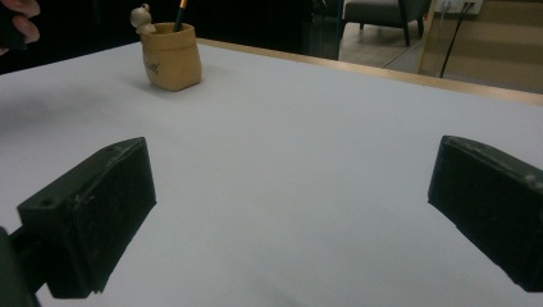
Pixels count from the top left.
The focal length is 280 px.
What's the z-distance of the spot at pixel x=512, y=24 from the camera? Use metres. Just the number.
1.137
dist the pot at x=170, y=54 to the spot at pixel x=506, y=262? Use metres. Just the number.
0.384
Distance of the pot at x=170, y=54 from the lens? Use metres. Just the number.
0.363
What distance separates the spot at pixel x=487, y=74 from the camera? Use metres. Just the number.
1.268
Tell me if the spot at pixel x=200, y=49 is nearer to the camera than 0.9 m.
yes
What's the distance from my viewpoint to the spot at pixel x=462, y=56? Use metres. Just the number.
1.294
